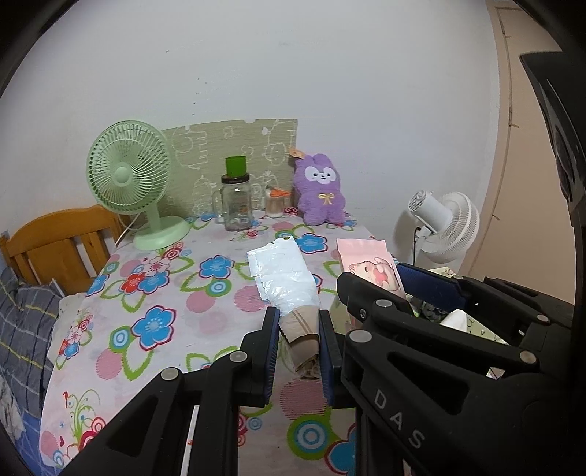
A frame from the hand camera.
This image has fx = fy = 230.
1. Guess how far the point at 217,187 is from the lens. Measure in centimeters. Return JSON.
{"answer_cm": 64.3}
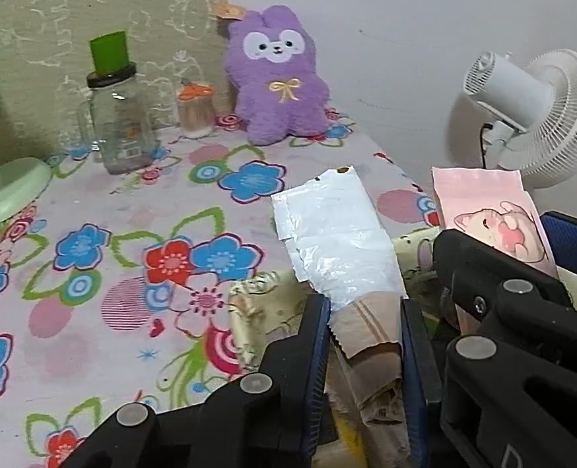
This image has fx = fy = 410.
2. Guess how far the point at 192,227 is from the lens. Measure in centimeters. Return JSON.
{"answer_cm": 43.5}
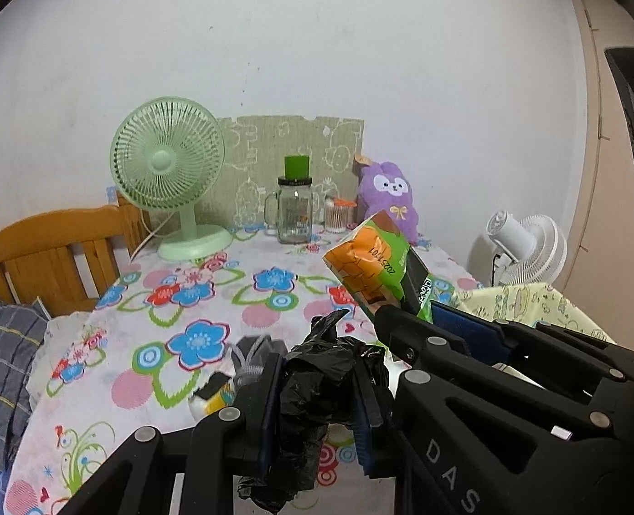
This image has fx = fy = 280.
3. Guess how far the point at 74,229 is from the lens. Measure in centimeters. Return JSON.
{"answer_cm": 57.7}
